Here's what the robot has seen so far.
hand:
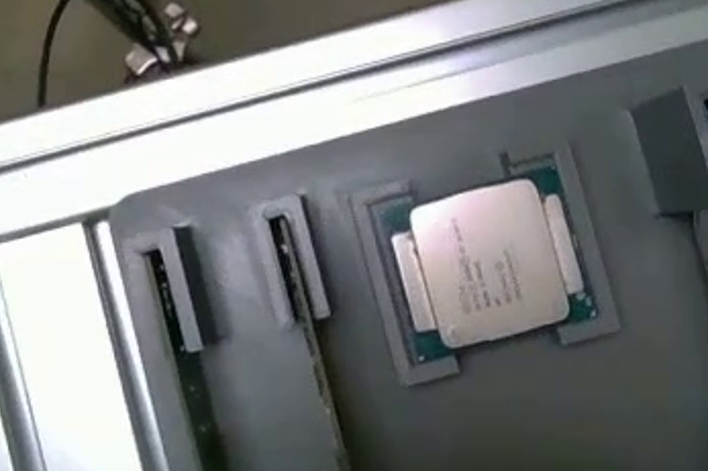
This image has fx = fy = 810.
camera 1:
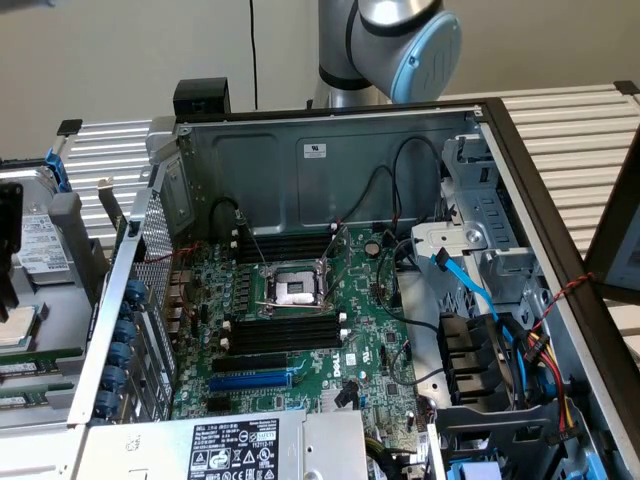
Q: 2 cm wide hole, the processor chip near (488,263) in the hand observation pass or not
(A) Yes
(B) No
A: B
